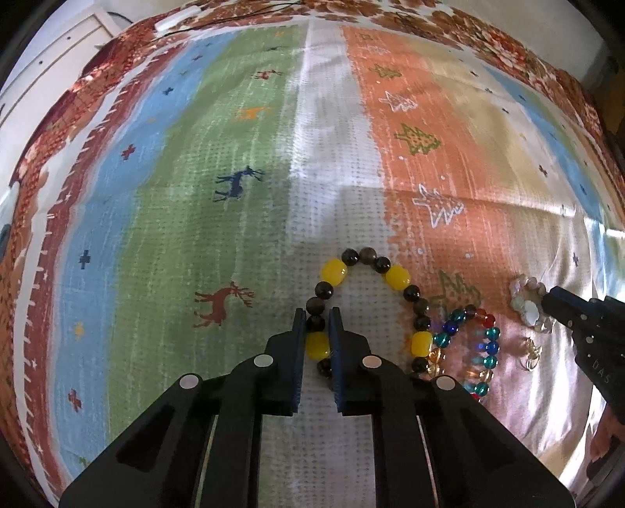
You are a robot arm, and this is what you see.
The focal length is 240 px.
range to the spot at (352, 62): 222 mm
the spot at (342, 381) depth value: 67 mm
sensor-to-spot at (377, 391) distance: 62 mm
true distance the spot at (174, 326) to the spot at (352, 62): 326 mm
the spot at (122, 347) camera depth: 106 mm
